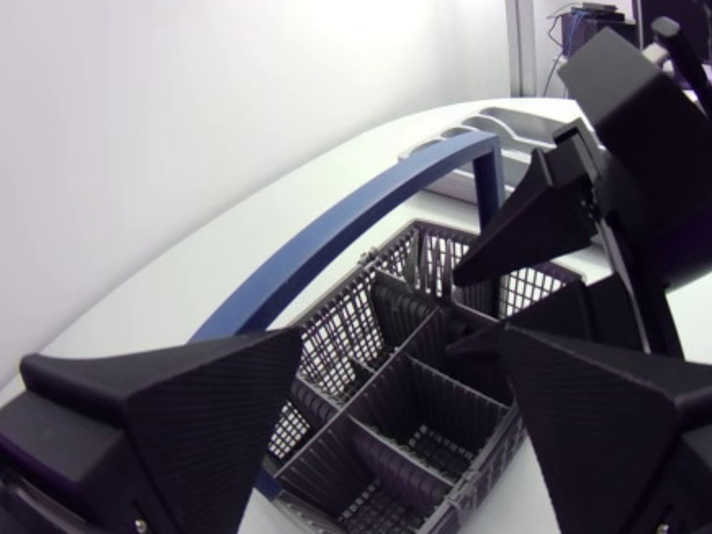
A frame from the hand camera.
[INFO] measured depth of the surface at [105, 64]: 416 mm
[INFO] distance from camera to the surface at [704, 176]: 65 mm
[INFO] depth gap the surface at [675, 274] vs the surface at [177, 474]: 39 mm
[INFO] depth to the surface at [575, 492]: 61 mm
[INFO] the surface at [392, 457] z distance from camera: 176 mm
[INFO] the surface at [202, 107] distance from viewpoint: 566 mm
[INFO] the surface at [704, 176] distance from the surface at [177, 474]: 140 mm
